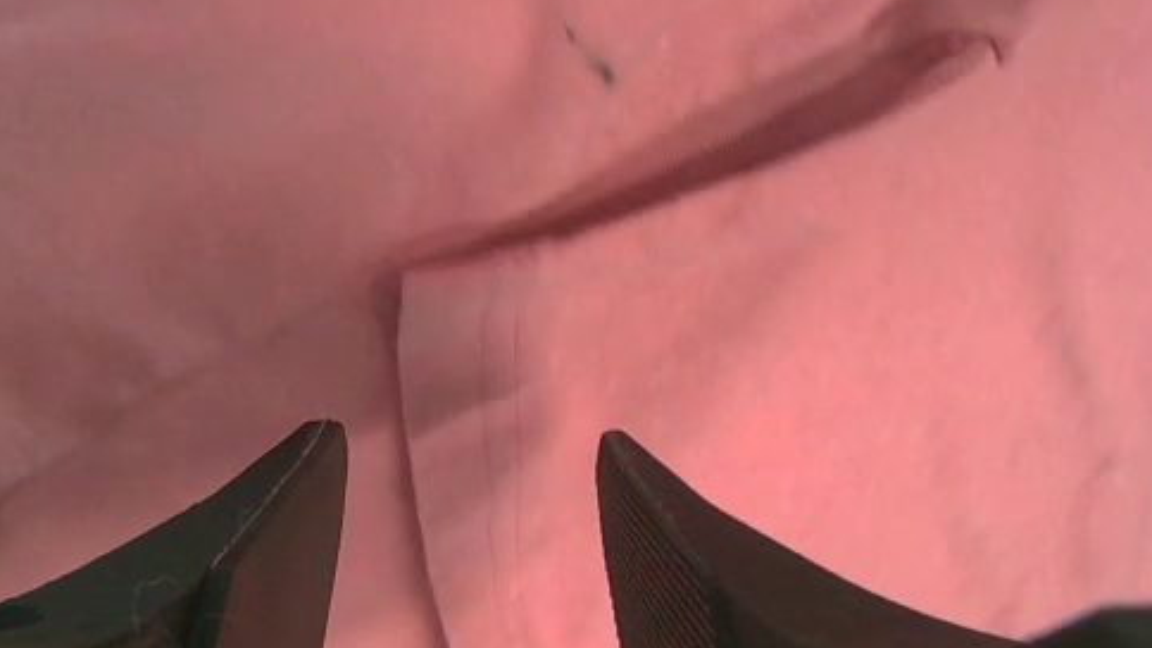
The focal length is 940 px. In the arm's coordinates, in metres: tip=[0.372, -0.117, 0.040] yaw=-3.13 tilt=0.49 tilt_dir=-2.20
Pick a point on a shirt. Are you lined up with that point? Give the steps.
Shirt: pixel (729, 301)
Where the gripper would land: (425, 375)
Error right in the image ≈ 0.061 m
Error up in the image ≈ 0.005 m
Image right, in the arm's axes = (cos(yaw), sin(yaw)) = (cos(-3.13), sin(-3.13)) = (-1.000, -0.012)
Image up, in the arm's axes = (-sin(yaw), cos(yaw)) = (0.012, -1.000)
Move = error right · image right + error up · image up = 0.061 · (-1.000, -0.012) + 0.005 · (0.012, -1.000) = (-0.061, -0.006) m
Goal = tip + move = (0.372, -0.117) + (-0.061, -0.006) = (0.311, -0.123) m
Distance to move = √((-0.061)² + (-0.006)²) = 0.061 m
Lined up (within 0.02 m)? 0.061 ≥ 0.02, so no
